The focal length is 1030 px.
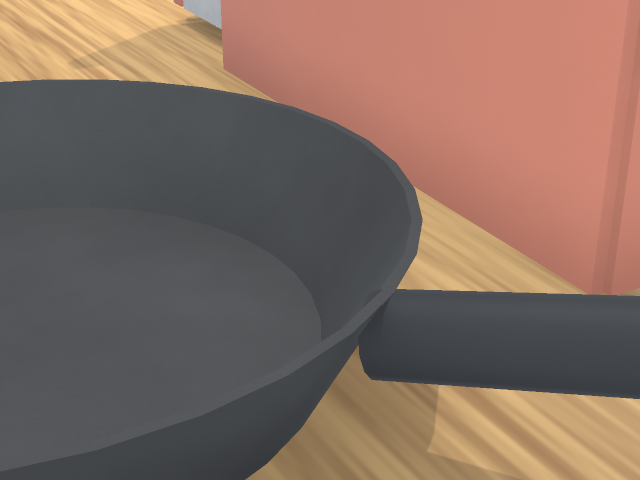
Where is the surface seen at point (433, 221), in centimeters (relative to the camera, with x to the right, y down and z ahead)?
(4.2, -0.7, 38.0)

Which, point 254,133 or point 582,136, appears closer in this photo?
point 582,136

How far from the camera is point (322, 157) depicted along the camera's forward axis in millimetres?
340

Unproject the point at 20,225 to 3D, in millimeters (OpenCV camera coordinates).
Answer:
(-107, -5, 368)

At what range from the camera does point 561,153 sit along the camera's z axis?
12.86 inches

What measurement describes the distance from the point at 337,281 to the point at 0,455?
109 mm

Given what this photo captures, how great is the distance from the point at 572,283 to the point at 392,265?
9.8 centimetres

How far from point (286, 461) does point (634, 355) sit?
90 millimetres

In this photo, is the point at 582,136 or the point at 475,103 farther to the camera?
the point at 475,103

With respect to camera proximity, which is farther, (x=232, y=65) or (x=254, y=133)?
(x=232, y=65)

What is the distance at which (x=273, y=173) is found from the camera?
0.355 meters

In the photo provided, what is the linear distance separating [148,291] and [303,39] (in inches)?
7.38

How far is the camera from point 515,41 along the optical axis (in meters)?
0.335

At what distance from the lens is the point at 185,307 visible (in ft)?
1.029

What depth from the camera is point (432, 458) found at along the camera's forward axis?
25.3 cm

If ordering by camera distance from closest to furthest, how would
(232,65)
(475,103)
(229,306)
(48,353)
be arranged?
(48,353)
(229,306)
(475,103)
(232,65)

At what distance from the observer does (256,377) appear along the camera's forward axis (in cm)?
27.9

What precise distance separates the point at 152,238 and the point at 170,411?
4.15 inches

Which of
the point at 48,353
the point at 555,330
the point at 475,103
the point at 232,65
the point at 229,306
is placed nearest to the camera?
the point at 555,330

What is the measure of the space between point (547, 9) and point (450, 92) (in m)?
0.063

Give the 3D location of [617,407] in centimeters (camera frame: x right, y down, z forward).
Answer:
(7.9, 4.5, 27.3)

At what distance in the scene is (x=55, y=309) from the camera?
1.025 ft

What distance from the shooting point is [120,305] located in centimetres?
31.5
